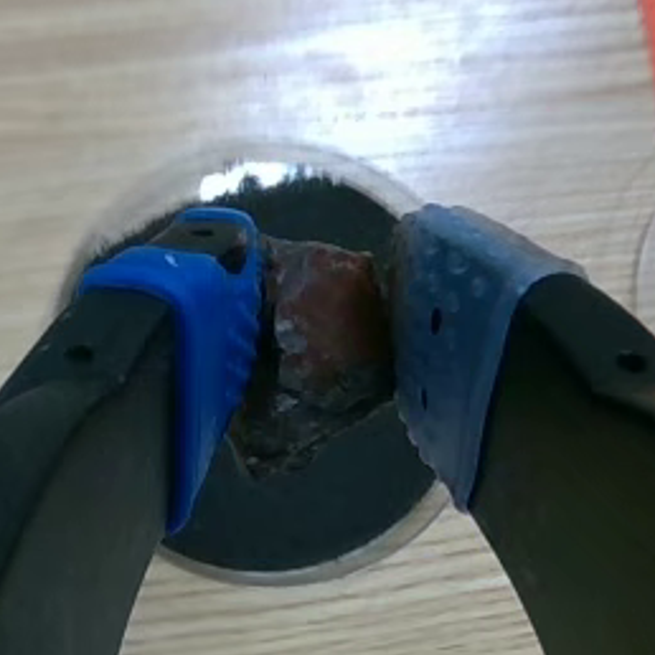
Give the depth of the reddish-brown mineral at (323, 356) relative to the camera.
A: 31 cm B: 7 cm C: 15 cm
C
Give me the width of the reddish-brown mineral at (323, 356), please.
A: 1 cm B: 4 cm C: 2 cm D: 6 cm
C
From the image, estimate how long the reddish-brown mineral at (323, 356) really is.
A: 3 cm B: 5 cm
A
